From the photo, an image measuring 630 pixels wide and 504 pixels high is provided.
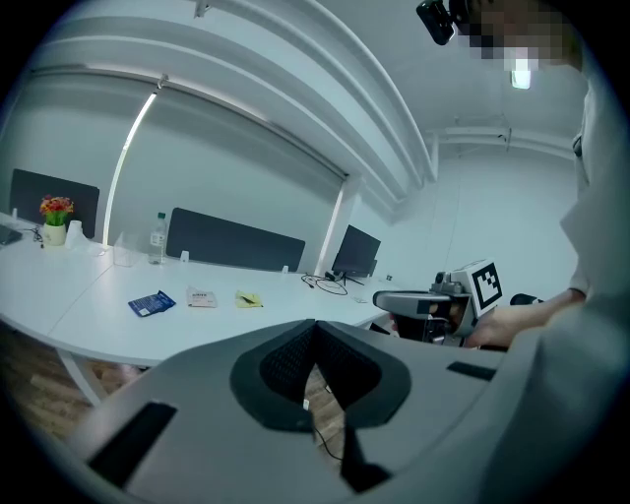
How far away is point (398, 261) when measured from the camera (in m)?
1.925

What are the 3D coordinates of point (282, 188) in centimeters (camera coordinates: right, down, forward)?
(-26.1, -47.1, 111.1)

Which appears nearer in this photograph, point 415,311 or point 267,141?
point 415,311

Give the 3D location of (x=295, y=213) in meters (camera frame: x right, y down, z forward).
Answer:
(-0.165, -0.299, 1.242)

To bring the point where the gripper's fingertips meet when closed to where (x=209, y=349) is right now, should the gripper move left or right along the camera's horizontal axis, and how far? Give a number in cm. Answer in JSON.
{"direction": "left", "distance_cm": 5.5}

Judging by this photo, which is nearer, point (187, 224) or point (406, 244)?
point (187, 224)

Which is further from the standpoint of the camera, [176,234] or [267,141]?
[267,141]

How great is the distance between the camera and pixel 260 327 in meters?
0.405

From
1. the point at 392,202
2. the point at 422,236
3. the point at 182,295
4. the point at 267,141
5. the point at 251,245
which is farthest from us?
the point at 392,202

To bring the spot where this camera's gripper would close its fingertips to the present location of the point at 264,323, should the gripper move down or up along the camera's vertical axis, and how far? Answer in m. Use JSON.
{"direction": "down", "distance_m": 0.186}

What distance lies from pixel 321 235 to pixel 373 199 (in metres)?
0.751

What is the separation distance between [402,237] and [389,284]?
725 mm

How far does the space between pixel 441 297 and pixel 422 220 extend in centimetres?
213.0

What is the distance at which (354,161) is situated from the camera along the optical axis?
4.152ft

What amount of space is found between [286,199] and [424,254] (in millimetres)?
1823

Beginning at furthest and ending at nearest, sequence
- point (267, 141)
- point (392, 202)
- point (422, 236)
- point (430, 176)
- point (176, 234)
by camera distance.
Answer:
point (392, 202) → point (422, 236) → point (430, 176) → point (267, 141) → point (176, 234)

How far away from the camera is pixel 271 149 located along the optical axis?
97.4cm

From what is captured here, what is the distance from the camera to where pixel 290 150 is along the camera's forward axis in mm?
1067

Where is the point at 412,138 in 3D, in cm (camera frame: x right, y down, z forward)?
(74.5, -84.0, 85.9)

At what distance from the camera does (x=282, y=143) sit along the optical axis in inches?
39.68

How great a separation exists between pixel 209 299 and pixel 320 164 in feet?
4.378

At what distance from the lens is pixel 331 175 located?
1377mm

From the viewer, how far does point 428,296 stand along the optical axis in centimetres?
17.0

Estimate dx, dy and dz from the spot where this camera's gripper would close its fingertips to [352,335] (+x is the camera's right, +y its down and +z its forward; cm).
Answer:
(1.3, -0.4, -3.4)

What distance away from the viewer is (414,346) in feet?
0.176

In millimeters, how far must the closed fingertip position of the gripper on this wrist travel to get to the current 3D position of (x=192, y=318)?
417

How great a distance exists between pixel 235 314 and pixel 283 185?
991mm
